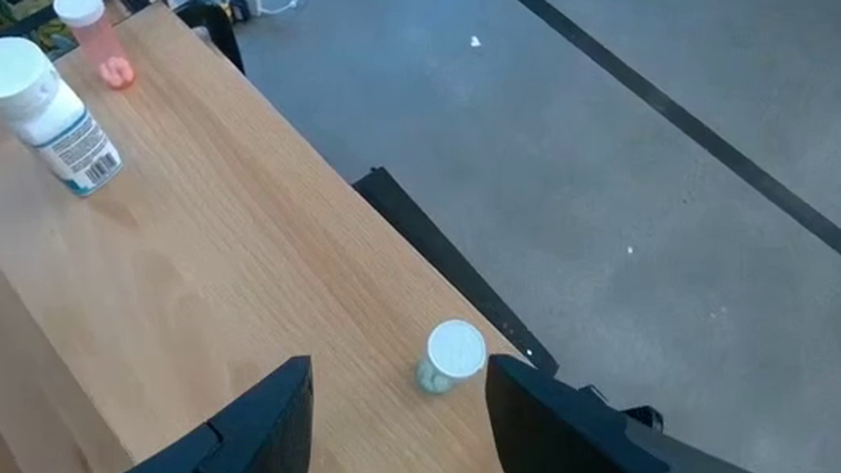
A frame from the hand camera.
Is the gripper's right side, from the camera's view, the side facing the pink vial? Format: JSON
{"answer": "no"}

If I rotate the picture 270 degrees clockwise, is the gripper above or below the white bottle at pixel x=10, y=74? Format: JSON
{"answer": "above"}

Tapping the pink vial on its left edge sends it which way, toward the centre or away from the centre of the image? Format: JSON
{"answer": "toward the centre"}

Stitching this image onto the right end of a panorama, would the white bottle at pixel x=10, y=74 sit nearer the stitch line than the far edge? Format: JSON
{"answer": "yes"}

